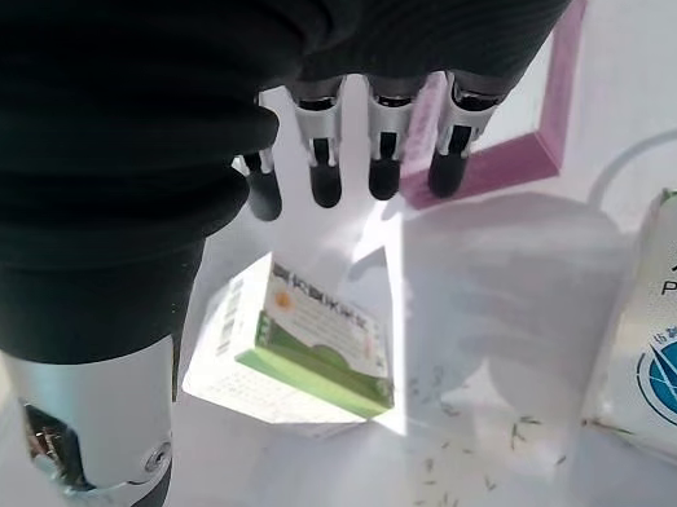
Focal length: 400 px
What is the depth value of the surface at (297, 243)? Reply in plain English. From the viewpoint of this photo, the surface at (297, 243) is 22.0 cm away.
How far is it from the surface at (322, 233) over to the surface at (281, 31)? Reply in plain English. The straight-line distance between the surface at (322, 233) and the surface at (281, 31) is 16.2 cm.
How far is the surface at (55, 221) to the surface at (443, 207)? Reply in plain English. Going straight from the surface at (55, 221) to the surface at (443, 207) covers 15.2 cm.
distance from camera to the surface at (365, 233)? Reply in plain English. From the viewpoint of this photo, the surface at (365, 233) is 20.8 cm away.
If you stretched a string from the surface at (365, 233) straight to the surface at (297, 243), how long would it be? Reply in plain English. The direct distance between the surface at (365, 233) and the surface at (297, 243) works out to 3.9 cm.
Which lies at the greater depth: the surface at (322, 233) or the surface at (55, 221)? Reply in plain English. As for the surface at (322, 233) and the surface at (55, 221), the farther away is the surface at (322, 233).
